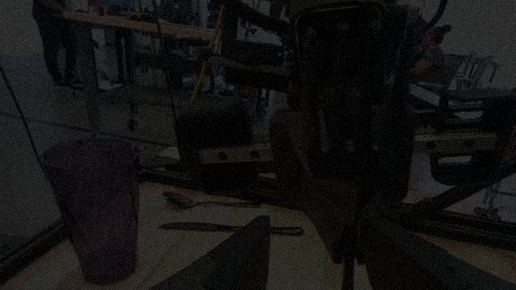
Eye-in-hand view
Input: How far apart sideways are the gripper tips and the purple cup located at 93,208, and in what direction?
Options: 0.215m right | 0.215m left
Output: 0.215m left
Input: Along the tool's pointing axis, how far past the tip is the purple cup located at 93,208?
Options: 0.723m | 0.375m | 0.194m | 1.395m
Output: 0.194m
